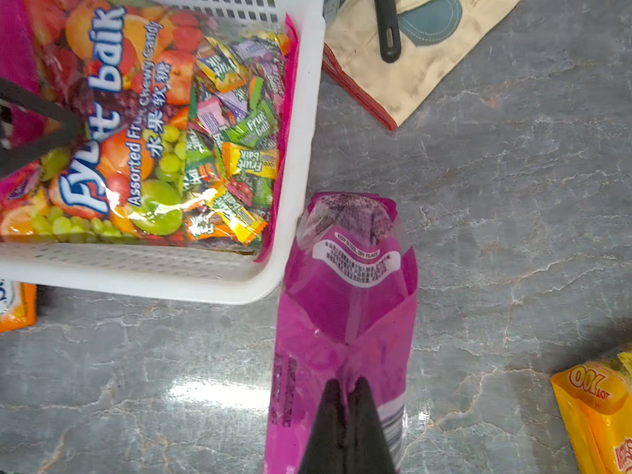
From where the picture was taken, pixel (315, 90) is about 9 inches away.
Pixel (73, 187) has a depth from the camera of 10 inches.
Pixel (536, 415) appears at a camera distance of 11 inches.
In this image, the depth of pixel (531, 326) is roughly 12 inches.
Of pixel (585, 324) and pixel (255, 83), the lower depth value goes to pixel (255, 83).
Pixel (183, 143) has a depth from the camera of 10 inches.
